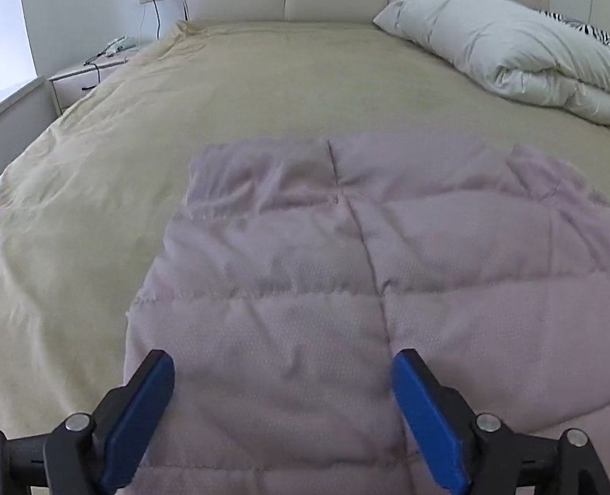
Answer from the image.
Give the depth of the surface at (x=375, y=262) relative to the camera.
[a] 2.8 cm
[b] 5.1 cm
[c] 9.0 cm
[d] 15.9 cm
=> [d]
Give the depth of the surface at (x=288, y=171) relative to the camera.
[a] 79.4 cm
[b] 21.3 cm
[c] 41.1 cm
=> [b]
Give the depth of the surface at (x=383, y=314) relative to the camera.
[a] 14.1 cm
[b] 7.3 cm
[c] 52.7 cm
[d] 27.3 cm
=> [a]
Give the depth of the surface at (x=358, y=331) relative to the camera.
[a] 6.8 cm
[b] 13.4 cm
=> [b]
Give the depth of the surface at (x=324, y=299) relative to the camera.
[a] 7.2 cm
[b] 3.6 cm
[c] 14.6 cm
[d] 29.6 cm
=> [c]
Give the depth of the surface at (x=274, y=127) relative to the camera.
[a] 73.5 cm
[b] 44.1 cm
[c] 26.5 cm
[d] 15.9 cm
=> [b]
